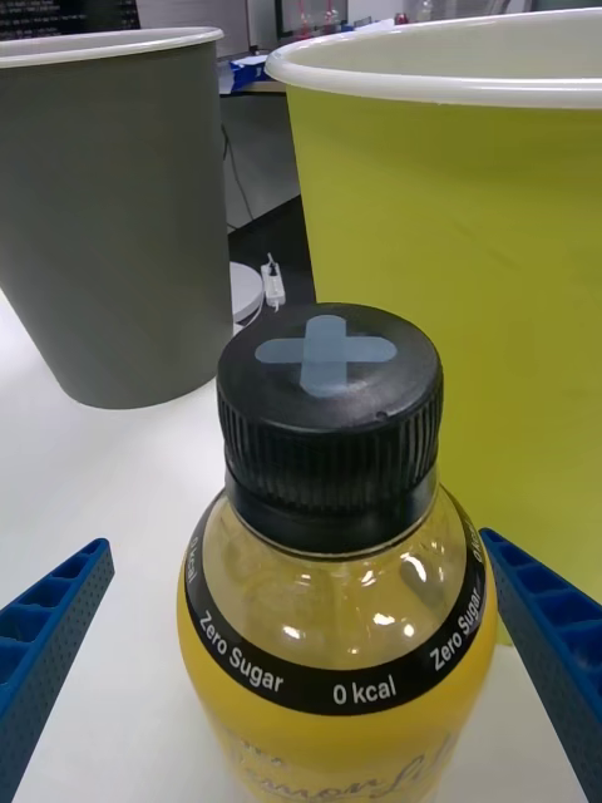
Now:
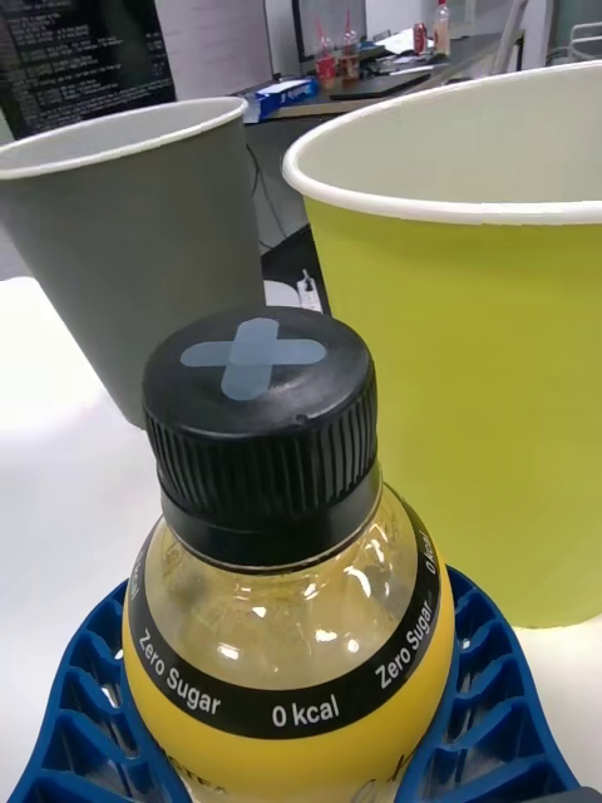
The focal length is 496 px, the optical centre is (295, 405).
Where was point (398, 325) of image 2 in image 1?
[405, 273]
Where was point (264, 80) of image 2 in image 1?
[239, 51]
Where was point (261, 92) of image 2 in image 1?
[236, 62]
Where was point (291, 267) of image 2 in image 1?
[255, 251]
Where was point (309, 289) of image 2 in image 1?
[273, 273]
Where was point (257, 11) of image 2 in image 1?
out of view
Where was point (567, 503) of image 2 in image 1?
[584, 509]
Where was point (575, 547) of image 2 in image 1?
[580, 559]
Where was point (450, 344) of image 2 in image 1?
[474, 299]
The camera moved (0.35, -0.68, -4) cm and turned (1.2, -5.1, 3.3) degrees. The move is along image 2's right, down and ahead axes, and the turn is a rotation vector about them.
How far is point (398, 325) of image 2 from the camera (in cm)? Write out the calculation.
Same point in image 1: (405, 273)
Lens distortion: small
Without the rotation = (405, 273) rotated by (-1.2, 5.1, -3.3) degrees = (444, 274)
Parallax in y = 274 - 325 = -51 px
Pixels from centre = 274 - 405 = -131 px
Depth = (focal length * move down - pixels from centre * move ahead) / parallax = (496 * (-0.68) - (-131) * (-4)) / (-51) = (-337.28 - 524) / (-51) = -861.28 / (-51) = 16.9 cm
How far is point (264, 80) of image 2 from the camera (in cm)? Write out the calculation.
Same point in image 1: (239, 51)
Lens distortion: too large to triangulate
Depth ≈ 192.9 cm
